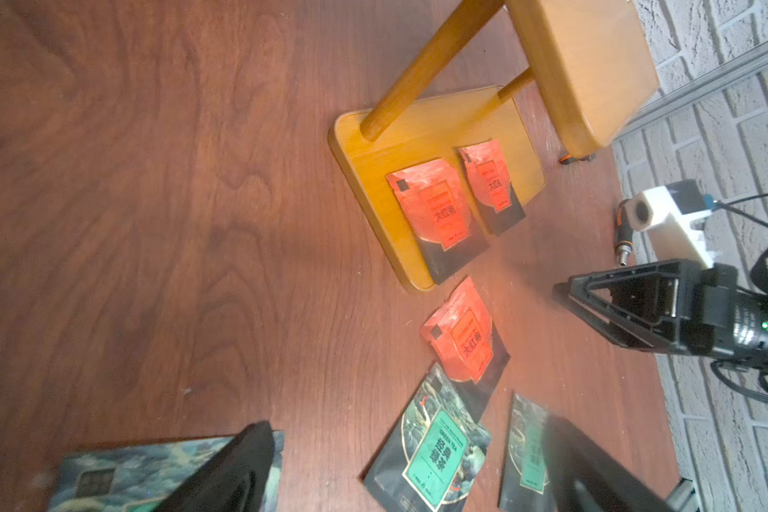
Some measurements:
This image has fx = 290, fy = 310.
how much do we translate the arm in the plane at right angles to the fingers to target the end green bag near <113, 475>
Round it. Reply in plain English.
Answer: Relative to where the gripper currently aims, the end green bag near <113, 475> lies 12 cm left and 3 cm down.
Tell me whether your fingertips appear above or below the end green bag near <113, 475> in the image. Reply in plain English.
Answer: The fingertips appear above the end green bag near <113, 475> in the image.
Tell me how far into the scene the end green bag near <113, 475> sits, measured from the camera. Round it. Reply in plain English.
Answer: In this image, the depth of the end green bag near <113, 475> is roughly 11 cm.
